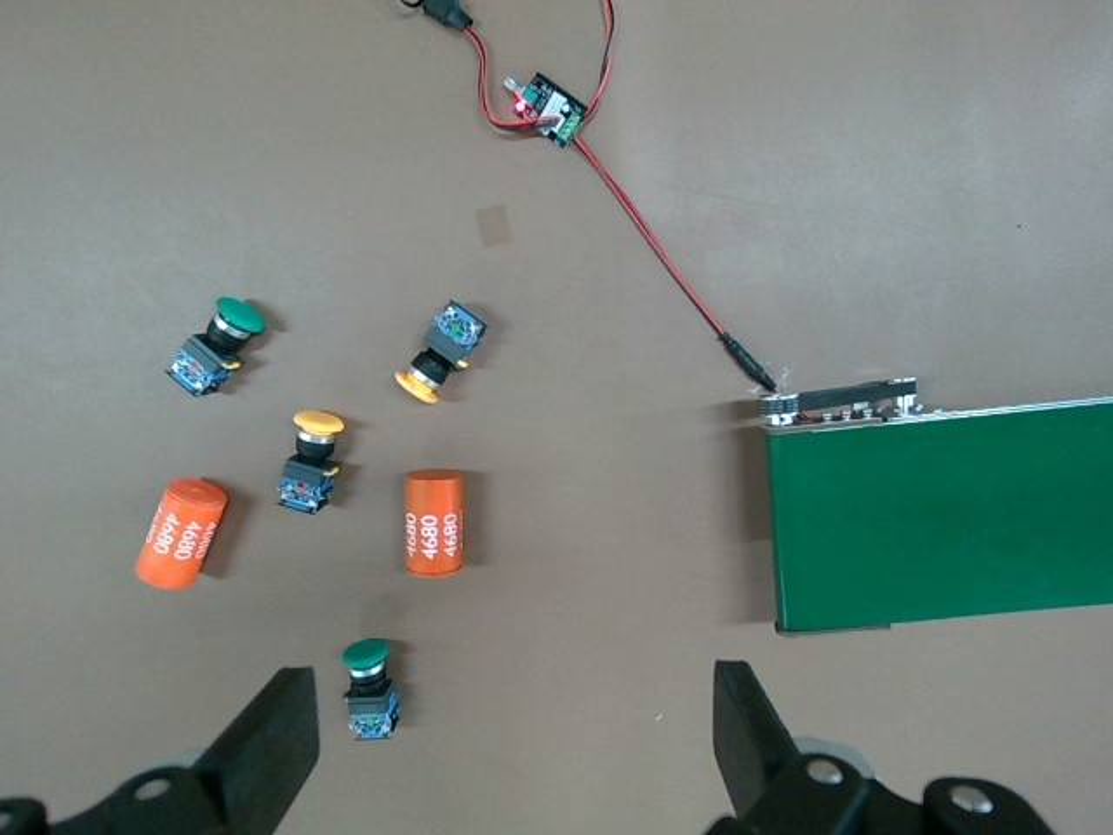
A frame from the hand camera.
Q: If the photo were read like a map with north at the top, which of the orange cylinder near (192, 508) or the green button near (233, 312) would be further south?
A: the orange cylinder
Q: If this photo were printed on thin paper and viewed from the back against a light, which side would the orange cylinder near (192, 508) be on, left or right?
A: right
